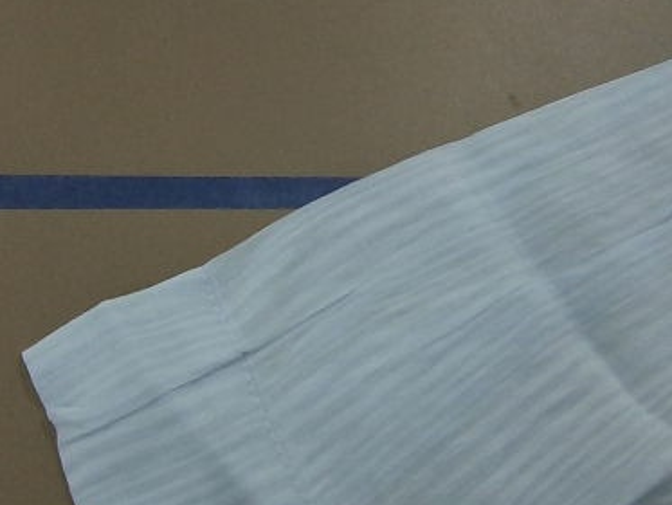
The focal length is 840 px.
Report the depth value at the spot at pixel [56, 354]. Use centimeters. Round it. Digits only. 20
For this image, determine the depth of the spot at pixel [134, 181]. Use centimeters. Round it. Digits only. 22
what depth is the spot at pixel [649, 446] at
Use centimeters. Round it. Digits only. 22
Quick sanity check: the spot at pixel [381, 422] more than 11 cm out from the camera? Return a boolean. true
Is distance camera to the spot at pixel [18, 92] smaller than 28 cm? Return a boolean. true
